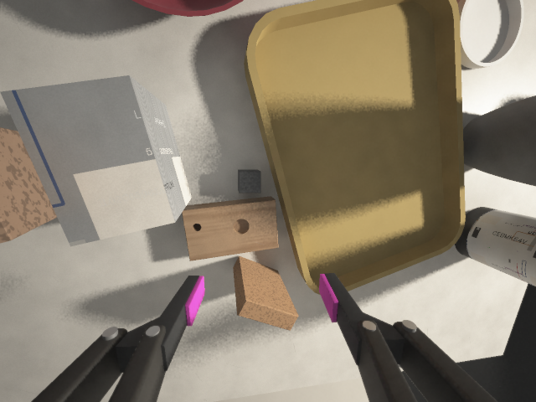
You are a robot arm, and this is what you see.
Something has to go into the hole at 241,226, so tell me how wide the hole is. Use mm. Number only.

15

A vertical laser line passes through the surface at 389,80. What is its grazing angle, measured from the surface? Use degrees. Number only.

90

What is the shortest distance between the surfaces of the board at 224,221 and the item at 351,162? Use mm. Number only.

7

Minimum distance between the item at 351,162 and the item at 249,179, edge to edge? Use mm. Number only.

12

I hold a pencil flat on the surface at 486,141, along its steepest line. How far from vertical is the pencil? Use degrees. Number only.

13

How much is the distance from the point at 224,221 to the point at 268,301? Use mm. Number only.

77

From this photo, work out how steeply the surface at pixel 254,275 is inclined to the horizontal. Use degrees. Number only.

90

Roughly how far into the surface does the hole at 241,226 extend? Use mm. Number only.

5

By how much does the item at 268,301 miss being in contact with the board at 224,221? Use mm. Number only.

11

